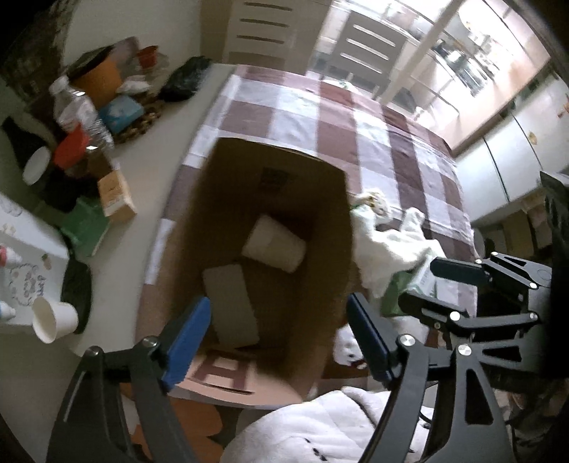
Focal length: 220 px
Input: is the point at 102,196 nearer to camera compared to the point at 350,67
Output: Yes
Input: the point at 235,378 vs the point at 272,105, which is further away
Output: Of the point at 235,378 and the point at 272,105, the camera is farther from the point at 272,105.
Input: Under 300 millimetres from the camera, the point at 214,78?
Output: No
